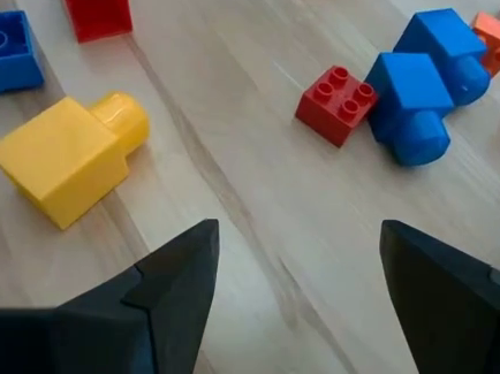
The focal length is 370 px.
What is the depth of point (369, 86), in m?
0.199
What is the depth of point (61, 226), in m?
0.151
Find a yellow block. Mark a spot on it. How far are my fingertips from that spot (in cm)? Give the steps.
Where the fingertips would meet: at (300, 232), depth ≈ 10.9 cm
Yellow block: at (67, 157), depth ≈ 14.0 cm
Ahead = object depth − fingertip depth = 14.0 − 10.9 = 3.1 cm
Right of the fingertips ≈ -8.5 cm
Down from the fingertips ≈ -2.3 cm
Total distance = √(ahead² + right² + down²) = √(3.1² + (-8.5)² + (-2.3)²) = 9.3 cm
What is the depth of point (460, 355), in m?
0.069
